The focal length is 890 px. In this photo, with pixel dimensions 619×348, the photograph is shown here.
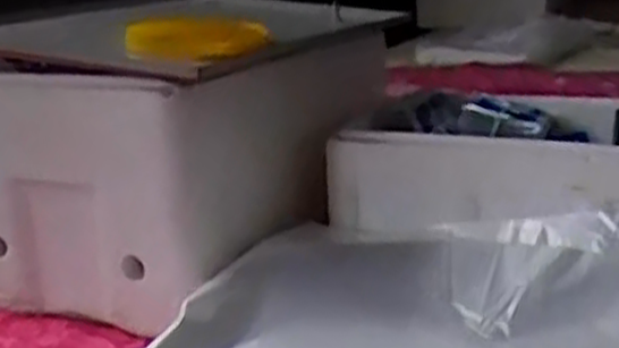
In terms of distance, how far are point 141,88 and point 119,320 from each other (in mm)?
222

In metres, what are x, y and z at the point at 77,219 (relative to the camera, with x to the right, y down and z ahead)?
(-0.196, 0.038, 0.761)

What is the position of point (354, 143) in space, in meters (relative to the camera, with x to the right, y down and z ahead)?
(0.041, -0.028, 0.807)

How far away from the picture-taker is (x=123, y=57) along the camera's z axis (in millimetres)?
769

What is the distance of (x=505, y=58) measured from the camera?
195.9 centimetres

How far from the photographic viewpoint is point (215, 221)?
0.76 metres

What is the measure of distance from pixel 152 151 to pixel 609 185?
15.16 inches

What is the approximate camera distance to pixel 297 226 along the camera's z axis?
81.4 cm

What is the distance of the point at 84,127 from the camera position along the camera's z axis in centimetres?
71.4

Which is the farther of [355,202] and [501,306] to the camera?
[355,202]

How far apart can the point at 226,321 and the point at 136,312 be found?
0.12 meters

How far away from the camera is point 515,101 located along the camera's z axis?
3.009 ft

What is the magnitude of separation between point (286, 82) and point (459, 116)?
0.23m

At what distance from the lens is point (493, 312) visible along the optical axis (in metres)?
0.71

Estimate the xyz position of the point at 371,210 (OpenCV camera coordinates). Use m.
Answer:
(0.057, 0.033, 0.821)

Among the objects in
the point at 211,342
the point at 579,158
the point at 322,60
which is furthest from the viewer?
the point at 322,60

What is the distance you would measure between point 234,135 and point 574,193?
0.29m

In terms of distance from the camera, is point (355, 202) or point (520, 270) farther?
point (355, 202)

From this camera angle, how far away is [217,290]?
28.03 inches

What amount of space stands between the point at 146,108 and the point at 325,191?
21.1 cm

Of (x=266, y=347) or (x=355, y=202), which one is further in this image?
(x=355, y=202)

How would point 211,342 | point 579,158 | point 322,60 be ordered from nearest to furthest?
1. point 211,342
2. point 579,158
3. point 322,60

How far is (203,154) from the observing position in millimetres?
743
